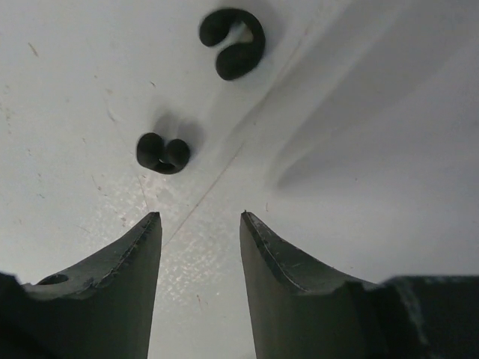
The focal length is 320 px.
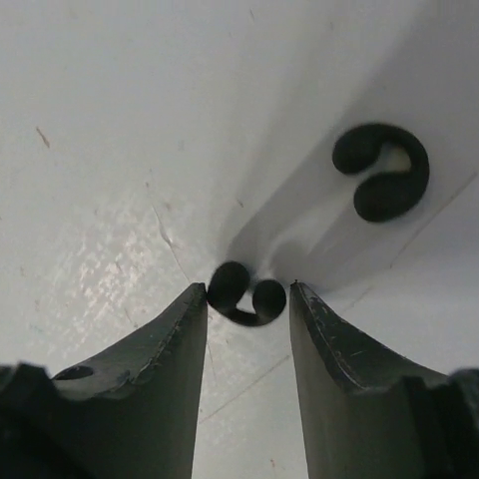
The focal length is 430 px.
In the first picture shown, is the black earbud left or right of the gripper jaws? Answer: Left.
